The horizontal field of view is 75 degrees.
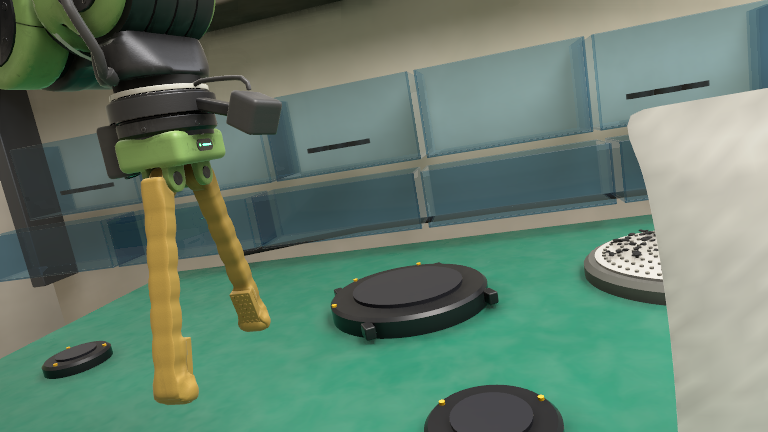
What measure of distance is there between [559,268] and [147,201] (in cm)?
73.1

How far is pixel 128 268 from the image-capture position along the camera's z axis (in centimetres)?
171.9

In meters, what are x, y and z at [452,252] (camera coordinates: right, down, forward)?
(0.151, 0.081, 1.101)

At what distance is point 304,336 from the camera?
0.770 meters

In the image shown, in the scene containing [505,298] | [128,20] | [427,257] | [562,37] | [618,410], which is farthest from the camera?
[562,37]

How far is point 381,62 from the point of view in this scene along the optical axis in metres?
1.414

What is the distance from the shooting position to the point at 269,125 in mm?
310

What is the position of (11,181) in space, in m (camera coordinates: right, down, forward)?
(-1.130, -0.105, 1.510)

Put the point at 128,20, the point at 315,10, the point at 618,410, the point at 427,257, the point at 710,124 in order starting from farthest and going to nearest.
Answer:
the point at 315,10, the point at 427,257, the point at 618,410, the point at 128,20, the point at 710,124

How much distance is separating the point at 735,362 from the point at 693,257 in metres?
0.055

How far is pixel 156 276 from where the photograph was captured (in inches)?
12.34

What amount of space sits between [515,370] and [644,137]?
0.400 metres

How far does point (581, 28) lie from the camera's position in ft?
4.260

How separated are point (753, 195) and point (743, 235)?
1.8 cm

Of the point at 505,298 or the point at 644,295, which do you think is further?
the point at 505,298

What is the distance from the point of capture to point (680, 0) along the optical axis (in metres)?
1.243

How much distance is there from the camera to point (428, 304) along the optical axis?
73.0 centimetres

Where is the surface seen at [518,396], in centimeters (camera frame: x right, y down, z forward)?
(12.9, 17.3, 47.8)

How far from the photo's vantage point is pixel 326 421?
0.528 meters

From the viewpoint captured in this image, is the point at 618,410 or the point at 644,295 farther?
the point at 644,295

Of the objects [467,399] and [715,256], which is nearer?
[715,256]

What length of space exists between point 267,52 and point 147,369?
1016 millimetres

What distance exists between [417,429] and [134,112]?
37.6 cm
